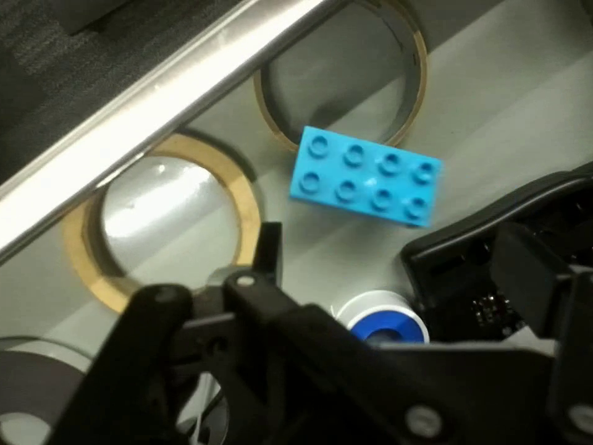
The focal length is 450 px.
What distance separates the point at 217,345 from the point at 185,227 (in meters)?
0.124

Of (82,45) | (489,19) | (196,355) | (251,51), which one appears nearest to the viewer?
(196,355)

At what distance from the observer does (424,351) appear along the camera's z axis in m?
0.094

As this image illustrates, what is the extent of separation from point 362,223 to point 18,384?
0.207 meters

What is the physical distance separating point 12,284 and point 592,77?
12.46 inches

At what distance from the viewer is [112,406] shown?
7.8 centimetres

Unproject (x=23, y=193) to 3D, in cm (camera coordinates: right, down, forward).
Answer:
(-10.2, -1.1, 17.3)

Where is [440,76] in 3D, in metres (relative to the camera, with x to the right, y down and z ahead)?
(0.072, -0.073, 0.225)

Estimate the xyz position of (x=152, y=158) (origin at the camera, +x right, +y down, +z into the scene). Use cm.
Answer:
(-7.0, -3.1, 22.5)

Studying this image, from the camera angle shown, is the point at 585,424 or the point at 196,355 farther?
the point at 196,355

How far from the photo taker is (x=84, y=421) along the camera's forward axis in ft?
0.246

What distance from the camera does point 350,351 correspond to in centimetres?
8.4

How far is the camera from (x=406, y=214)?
0.197 metres

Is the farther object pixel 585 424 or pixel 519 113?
pixel 519 113

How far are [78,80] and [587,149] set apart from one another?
112.1 cm

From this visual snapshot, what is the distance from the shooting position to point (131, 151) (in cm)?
17.3

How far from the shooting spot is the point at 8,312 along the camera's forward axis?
242 millimetres

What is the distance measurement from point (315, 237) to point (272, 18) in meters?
0.113

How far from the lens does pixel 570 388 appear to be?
0.072 meters

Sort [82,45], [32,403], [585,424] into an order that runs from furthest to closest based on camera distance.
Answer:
[82,45] → [32,403] → [585,424]

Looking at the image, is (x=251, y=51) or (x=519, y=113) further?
(x=519, y=113)

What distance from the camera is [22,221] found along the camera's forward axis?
174mm

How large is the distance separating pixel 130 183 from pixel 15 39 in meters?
1.070
